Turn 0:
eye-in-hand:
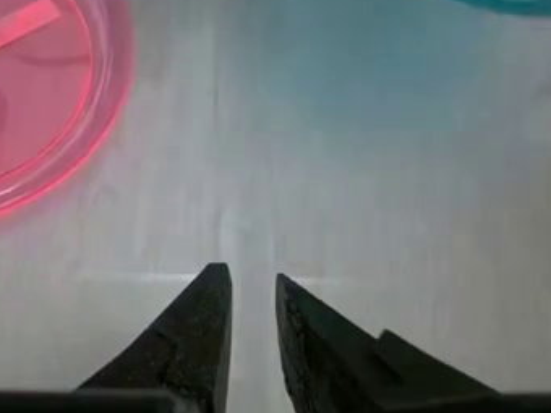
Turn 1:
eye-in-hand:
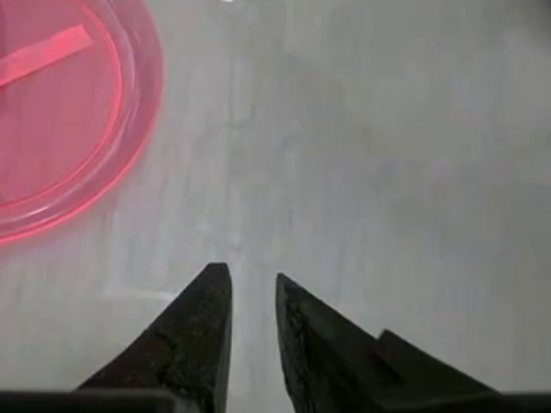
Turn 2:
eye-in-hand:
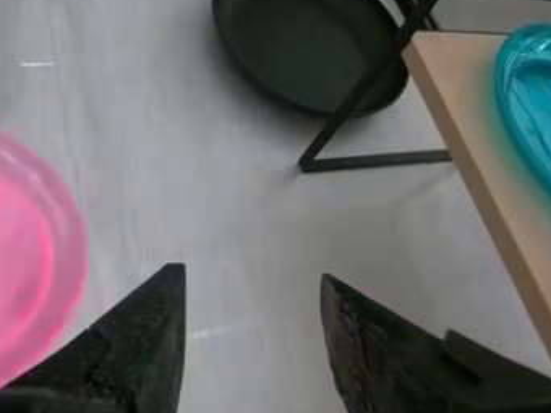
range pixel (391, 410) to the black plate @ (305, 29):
46.9 cm
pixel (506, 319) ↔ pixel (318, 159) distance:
19.5 cm
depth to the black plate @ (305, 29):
50.4 cm
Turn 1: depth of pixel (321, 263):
23.0 cm
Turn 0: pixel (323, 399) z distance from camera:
7.9 cm
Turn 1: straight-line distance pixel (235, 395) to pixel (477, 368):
10.4 cm
